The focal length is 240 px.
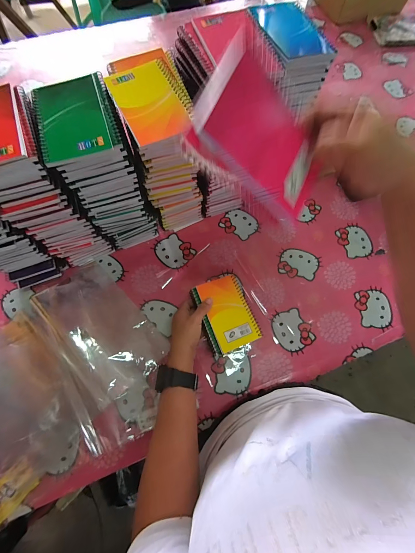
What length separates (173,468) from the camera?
0.302 meters

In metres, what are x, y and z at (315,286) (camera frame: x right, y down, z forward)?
(0.229, 0.021, 0.512)

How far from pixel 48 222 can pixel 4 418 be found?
1.106 ft

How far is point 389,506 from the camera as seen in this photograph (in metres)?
0.157

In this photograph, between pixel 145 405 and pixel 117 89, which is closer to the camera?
pixel 117 89

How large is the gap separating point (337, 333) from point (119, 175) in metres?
0.481

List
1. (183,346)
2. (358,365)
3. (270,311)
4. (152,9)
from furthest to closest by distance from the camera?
(152,9) → (358,365) → (270,311) → (183,346)

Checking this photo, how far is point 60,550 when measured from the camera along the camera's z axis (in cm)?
99.7

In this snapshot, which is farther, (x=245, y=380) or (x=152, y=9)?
(x=152, y=9)

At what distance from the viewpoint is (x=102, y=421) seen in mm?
413

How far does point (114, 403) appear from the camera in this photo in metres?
0.423

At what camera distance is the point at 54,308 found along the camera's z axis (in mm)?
474

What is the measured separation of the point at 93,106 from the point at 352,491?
465mm

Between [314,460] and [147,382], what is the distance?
31.4cm

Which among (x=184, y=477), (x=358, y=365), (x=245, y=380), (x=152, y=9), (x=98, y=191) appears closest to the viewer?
(x=184, y=477)

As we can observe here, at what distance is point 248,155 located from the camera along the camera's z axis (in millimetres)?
203

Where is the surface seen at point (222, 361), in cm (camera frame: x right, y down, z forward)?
(2.8, 16.2, 45.8)

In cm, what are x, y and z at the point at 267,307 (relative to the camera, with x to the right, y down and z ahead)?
(12.3, 6.3, 49.3)

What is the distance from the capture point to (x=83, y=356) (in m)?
0.444

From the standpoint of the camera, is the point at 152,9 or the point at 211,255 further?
the point at 152,9

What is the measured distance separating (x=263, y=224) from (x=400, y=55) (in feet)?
2.639

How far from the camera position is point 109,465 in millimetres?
401

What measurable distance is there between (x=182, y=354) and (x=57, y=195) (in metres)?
0.303
